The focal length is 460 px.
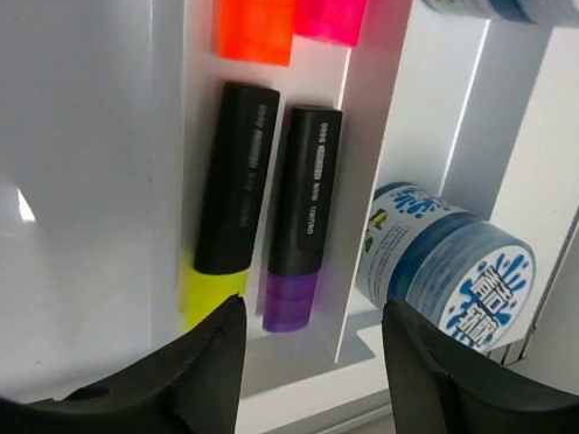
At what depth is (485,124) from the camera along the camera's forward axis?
0.754 feet

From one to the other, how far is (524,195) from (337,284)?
0.168 m

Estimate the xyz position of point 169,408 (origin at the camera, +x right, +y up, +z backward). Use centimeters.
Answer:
(-1.9, -3.0, -7.1)

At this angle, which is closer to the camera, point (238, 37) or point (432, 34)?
point (238, 37)

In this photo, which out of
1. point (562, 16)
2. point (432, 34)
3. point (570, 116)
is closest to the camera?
point (562, 16)

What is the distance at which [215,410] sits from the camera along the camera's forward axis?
10.2 cm

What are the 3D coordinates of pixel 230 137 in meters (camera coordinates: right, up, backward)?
(-0.021, 0.029, -0.172)

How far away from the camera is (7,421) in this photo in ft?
0.132

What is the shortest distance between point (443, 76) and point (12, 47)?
0.176 metres

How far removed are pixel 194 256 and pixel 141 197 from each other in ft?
0.099

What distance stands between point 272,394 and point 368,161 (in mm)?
150

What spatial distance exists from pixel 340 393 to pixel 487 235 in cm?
15.7

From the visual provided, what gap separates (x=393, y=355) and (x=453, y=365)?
4.0 cm

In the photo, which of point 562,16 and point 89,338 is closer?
point 562,16

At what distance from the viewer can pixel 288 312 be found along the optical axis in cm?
21.4

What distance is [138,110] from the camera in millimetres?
163

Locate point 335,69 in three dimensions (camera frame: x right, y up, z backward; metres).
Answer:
(0.019, 0.061, -0.193)

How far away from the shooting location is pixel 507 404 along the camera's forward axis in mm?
61

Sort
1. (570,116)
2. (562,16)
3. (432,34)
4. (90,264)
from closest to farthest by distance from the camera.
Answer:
(562,16) → (90,264) → (432,34) → (570,116)

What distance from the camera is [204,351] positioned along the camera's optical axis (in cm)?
9.8

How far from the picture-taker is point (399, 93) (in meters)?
0.214

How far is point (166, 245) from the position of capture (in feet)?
0.609

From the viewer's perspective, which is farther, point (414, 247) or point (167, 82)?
point (414, 247)
